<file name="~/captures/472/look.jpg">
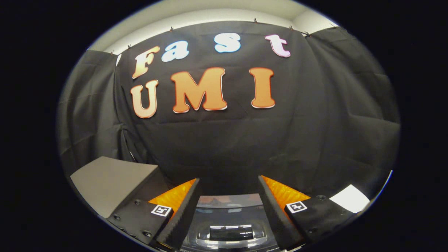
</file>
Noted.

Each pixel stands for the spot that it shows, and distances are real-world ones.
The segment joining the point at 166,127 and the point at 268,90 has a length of 79.7 centimetres.
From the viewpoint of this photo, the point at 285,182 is 84.2 centimetres away.
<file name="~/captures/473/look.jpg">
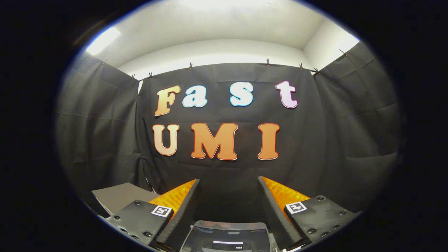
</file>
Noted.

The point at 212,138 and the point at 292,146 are 65.1 centimetres apart.
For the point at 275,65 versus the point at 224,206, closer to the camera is the point at 224,206.
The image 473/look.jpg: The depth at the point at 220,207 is 81.9 centimetres.
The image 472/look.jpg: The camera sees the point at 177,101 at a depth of 76.0 centimetres.
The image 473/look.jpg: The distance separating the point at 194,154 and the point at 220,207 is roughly 63.0 centimetres.
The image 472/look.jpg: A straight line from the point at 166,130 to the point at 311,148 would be 117.9 centimetres long.
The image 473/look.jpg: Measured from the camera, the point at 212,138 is 91.6 centimetres away.
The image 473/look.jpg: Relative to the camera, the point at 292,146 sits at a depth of 80.8 centimetres.
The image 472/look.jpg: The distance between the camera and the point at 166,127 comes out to 81.7 centimetres.
